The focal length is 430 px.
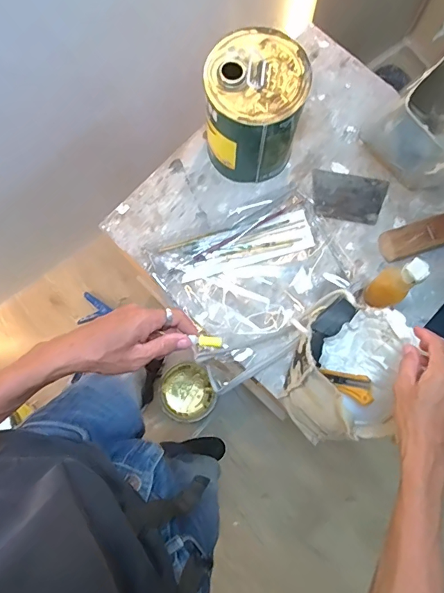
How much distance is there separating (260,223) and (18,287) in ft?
3.191

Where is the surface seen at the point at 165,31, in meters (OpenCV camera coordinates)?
(-0.126, -0.590, 0.950)

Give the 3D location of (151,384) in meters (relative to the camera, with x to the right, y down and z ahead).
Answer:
(-0.227, 0.283, 1.373)

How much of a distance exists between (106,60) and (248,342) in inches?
26.58

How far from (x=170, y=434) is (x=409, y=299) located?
0.859 m

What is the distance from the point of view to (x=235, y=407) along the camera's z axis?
1.338 metres

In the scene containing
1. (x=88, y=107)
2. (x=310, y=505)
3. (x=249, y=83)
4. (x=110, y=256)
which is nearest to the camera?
(x=249, y=83)

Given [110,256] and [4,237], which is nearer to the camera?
[4,237]

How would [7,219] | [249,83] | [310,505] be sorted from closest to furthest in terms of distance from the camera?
[249,83], [7,219], [310,505]

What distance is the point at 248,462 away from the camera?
4.382 feet

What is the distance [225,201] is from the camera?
0.821m

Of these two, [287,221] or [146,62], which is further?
[146,62]

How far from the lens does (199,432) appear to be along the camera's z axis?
4.397ft

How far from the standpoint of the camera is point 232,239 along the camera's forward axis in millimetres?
796

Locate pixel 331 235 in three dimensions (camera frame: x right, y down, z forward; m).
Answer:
(0.205, -0.114, 0.800)

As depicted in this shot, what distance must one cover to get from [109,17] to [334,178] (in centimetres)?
55.0

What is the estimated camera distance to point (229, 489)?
133.9 centimetres

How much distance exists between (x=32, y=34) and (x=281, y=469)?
4.094 feet

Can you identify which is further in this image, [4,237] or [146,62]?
[4,237]

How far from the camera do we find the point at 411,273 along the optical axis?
58.6 centimetres

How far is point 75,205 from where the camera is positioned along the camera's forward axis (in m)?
1.224

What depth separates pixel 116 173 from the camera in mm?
1196

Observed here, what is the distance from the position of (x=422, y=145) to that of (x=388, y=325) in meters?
0.382
